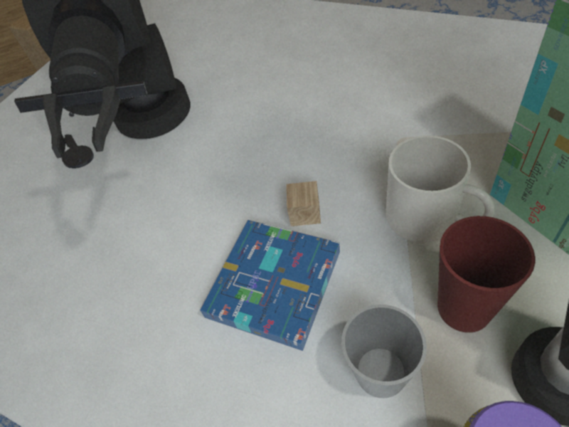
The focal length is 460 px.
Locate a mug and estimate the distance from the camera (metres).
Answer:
(429, 174), 0.573 metres

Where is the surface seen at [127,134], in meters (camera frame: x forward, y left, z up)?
(0.736, 0.253, 0.128)

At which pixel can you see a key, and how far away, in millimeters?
(76, 154), 375 millimeters

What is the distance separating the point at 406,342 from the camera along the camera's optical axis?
0.440 m

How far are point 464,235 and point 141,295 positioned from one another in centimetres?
37.8

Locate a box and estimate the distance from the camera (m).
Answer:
[272, 283], 0.521 m

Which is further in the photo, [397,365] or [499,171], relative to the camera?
[499,171]

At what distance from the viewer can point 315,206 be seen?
56.2cm

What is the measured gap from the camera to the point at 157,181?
0.678 meters

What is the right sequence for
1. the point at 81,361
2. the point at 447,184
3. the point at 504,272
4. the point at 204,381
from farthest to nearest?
the point at 447,184 > the point at 81,361 > the point at 204,381 > the point at 504,272

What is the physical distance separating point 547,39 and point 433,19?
0.476 meters

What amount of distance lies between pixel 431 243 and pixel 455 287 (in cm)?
14.7

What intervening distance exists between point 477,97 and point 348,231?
1.030 feet

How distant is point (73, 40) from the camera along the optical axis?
435mm

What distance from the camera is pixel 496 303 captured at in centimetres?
40.6

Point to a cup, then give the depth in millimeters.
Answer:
[383, 349], 476 millimeters

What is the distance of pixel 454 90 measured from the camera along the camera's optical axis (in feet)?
2.325

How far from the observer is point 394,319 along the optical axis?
0.432 meters

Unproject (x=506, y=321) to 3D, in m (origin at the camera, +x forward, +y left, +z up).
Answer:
(0.479, -0.233, -0.113)

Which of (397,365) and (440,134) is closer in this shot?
(397,365)

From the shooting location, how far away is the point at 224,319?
0.508m
